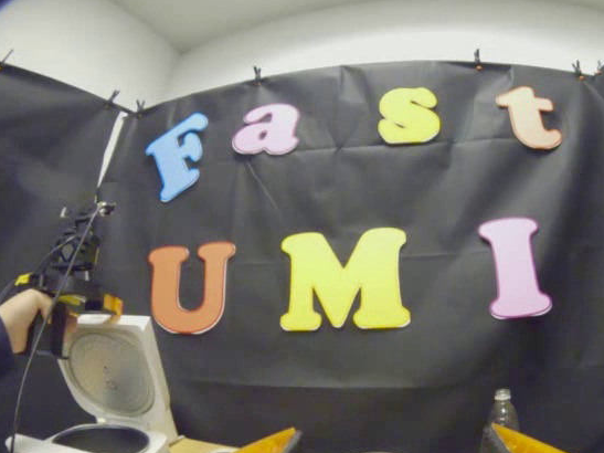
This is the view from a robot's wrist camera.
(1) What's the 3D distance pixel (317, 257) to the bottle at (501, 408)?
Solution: About 67.1 centimeters.
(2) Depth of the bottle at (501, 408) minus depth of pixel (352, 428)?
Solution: About -28.1 centimeters.
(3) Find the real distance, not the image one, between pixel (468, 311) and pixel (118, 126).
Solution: About 163.1 centimeters.
